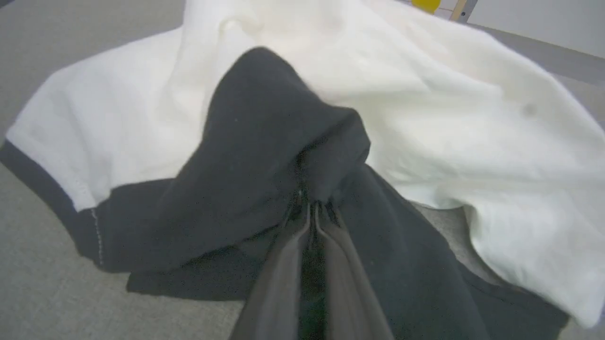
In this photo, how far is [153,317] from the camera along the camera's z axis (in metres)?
0.122

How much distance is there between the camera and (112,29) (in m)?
0.267

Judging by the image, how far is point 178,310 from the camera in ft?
0.403

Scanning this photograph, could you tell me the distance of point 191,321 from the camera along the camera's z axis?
0.395 ft

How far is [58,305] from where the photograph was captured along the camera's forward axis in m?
0.126

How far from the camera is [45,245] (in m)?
0.142

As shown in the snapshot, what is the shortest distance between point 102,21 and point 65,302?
0.322 meters

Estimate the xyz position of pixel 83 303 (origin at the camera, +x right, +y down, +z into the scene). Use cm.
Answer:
(-12.4, 7.8, 12.6)

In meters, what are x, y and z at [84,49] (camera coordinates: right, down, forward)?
(-0.237, -0.130, 0.245)

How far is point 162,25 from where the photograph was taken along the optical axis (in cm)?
26.6

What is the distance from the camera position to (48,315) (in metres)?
0.123

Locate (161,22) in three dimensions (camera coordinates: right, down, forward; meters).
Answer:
(-0.165, -0.172, 0.270)

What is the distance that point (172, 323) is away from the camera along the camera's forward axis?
0.394ft
